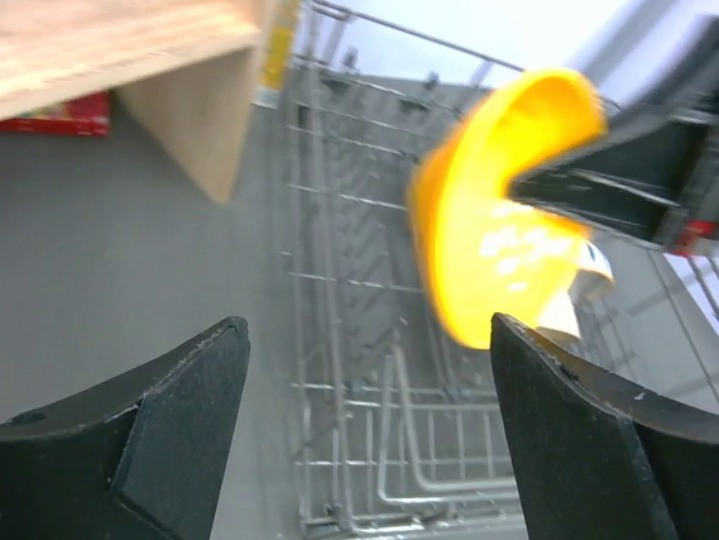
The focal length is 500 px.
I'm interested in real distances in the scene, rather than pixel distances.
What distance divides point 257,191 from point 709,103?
1.434 feet

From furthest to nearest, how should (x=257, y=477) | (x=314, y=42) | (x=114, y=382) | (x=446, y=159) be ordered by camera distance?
(x=314, y=42), (x=257, y=477), (x=446, y=159), (x=114, y=382)

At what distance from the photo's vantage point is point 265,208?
546mm

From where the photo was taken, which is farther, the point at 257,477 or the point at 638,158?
the point at 257,477

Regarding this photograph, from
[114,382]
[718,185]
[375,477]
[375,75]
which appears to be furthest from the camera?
[375,75]

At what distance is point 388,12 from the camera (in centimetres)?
66.8

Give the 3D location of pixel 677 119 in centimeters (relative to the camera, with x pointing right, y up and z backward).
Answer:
(13.7, 6.5, -20.9)

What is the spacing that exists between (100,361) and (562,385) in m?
0.405

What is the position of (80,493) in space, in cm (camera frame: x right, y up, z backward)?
(-3.7, -3.0, -6.6)

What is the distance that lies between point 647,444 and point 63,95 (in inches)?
12.64

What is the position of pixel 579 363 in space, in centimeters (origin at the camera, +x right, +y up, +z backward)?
(4.6, -2.0, -10.2)

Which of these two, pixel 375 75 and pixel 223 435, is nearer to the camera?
pixel 223 435

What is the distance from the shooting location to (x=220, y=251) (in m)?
0.499

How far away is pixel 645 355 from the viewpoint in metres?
0.641

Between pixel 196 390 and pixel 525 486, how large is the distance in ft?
0.258

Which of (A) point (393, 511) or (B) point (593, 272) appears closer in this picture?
(A) point (393, 511)

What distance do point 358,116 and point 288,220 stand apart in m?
0.218

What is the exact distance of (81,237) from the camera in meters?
0.454

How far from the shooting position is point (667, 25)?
78.1 cm

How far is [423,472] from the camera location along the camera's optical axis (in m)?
0.453

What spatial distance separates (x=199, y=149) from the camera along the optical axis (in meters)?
0.495

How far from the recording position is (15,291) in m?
0.410

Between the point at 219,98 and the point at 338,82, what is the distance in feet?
0.666
